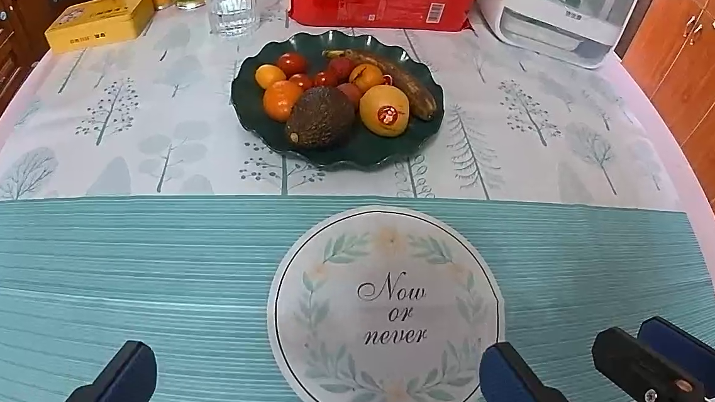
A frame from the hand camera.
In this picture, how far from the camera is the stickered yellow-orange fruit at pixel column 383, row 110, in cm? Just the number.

37.0

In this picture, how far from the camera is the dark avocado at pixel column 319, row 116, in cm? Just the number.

35.0

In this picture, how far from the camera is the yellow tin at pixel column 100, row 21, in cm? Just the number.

48.6

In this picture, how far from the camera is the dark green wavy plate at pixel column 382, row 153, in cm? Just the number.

38.6

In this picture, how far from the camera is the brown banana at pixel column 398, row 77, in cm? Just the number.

41.3

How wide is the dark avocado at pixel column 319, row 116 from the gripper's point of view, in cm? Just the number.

6.7

